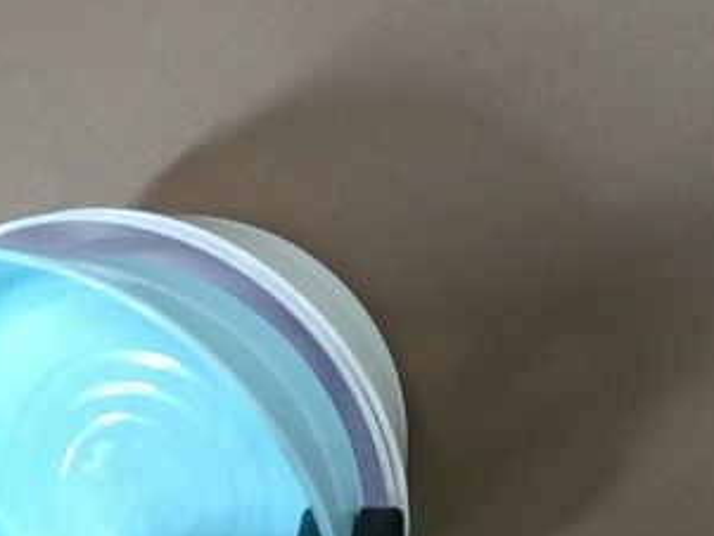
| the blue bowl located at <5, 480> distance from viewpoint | 20.2 centimetres |
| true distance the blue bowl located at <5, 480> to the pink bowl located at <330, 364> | 8.4 centimetres |
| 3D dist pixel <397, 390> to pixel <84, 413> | 6.7 centimetres |
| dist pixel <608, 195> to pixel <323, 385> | 7.5 centimetres |
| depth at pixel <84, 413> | 19.5 centimetres |
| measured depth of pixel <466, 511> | 21.9 centimetres |
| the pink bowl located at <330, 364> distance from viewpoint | 16.6 centimetres |
